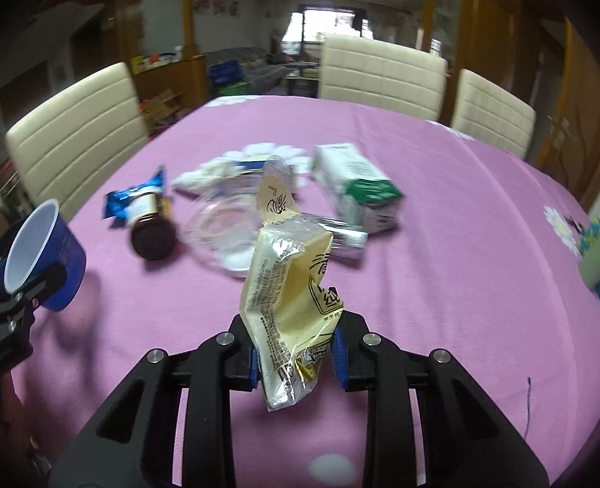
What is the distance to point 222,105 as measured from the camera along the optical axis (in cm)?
46.2

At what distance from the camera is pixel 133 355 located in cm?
12.0

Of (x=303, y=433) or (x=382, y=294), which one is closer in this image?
(x=303, y=433)

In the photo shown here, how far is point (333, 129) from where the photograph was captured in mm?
359

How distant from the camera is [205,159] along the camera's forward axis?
0.934 ft

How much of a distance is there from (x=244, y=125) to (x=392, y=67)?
0.526 meters

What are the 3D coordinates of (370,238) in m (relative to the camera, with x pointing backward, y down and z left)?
(-0.199, -0.005, -0.062)

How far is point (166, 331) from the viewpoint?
0.136m

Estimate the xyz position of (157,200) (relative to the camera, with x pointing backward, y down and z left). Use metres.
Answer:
(-0.166, -0.036, 0.119)

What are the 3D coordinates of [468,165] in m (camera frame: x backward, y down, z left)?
(-0.326, -0.142, -0.310)

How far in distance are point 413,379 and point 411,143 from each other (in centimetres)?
39.8

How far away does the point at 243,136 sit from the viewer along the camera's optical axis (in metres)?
0.333

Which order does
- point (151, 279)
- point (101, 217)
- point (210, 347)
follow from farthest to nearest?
point (101, 217) → point (151, 279) → point (210, 347)

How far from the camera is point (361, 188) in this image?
179mm

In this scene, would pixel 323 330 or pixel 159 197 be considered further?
pixel 159 197

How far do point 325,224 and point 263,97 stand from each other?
495mm

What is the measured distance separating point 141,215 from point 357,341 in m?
0.168

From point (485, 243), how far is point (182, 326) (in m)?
0.303

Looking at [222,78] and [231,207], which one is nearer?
[231,207]

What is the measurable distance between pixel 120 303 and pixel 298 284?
0.526 ft

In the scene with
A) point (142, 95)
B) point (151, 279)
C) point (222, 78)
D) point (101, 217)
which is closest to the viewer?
point (151, 279)

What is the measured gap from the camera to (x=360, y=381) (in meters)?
0.065

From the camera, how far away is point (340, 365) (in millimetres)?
73
